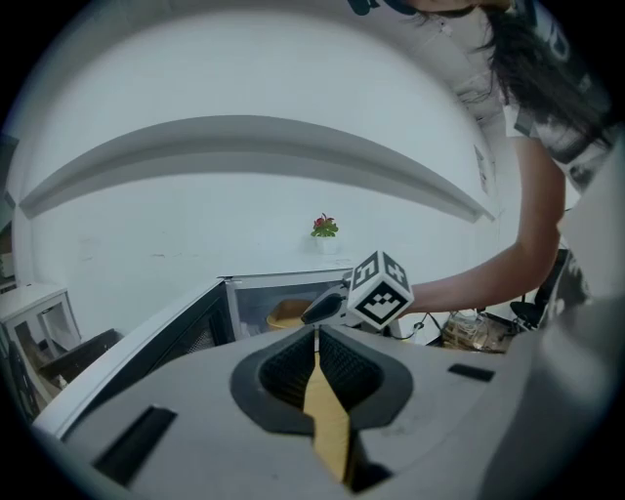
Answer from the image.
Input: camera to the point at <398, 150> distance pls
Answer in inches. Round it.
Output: 23 inches
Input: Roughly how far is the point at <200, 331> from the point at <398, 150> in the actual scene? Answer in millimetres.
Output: 936 millimetres
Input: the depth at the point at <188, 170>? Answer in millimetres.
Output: 470 millimetres
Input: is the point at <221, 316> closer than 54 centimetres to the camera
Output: yes
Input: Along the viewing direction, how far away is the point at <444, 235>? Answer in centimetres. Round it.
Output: 100 centimetres
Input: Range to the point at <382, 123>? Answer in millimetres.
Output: 543 millimetres
